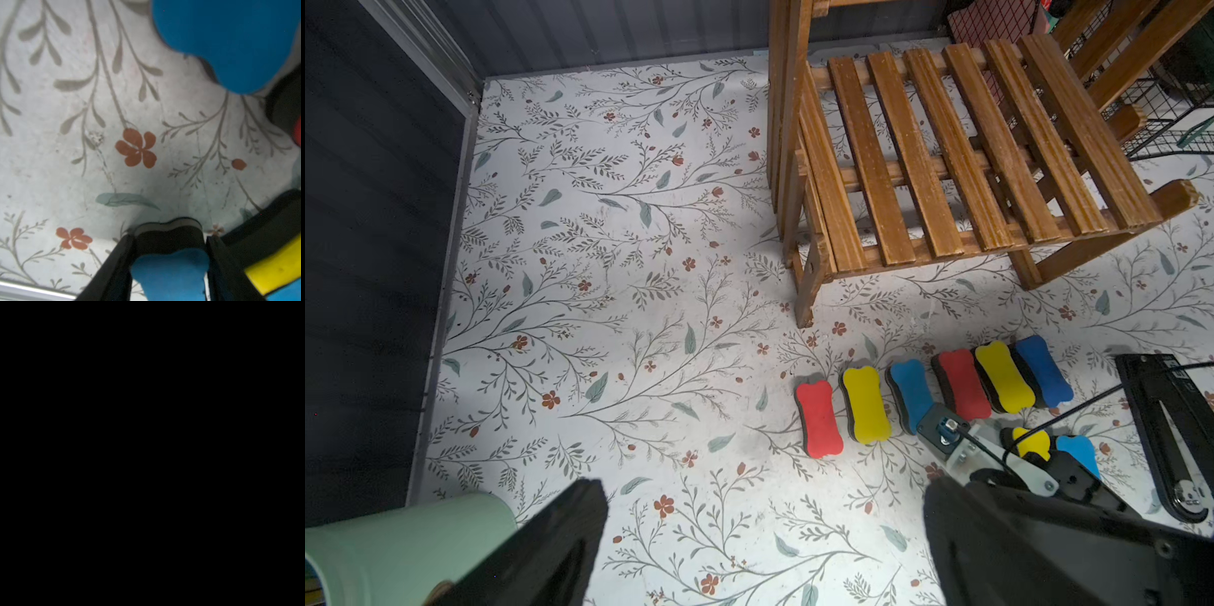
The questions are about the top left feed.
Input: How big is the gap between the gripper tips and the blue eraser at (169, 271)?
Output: approximately 0.5 inches
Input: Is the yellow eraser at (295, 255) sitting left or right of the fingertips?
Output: right
